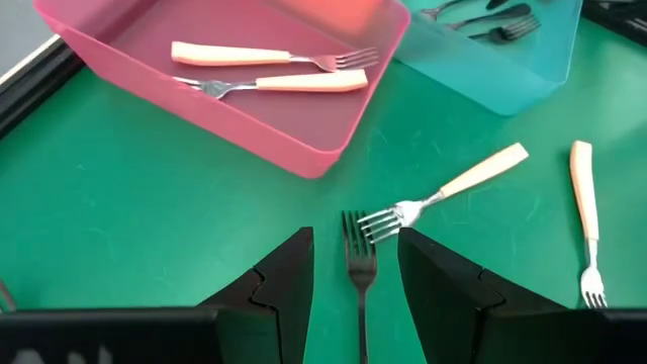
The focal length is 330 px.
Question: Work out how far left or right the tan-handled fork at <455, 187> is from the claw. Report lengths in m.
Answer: Best guess: 0.112 m right.

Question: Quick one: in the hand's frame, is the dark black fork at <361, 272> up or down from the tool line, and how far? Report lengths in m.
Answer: Go 0.098 m down.

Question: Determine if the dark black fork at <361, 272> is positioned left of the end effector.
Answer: No

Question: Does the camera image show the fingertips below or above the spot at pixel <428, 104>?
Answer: In the camera image, the fingertips are below the spot at pixel <428, 104>.

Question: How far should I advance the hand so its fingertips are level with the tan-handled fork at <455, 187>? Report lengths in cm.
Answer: About 19.8 cm.

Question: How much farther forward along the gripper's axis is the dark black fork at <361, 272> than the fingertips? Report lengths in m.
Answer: That'd be 0.124 m.

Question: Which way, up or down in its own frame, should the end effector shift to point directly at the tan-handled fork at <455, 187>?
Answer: You'd move down.

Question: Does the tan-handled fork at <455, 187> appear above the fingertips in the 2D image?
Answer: Yes.

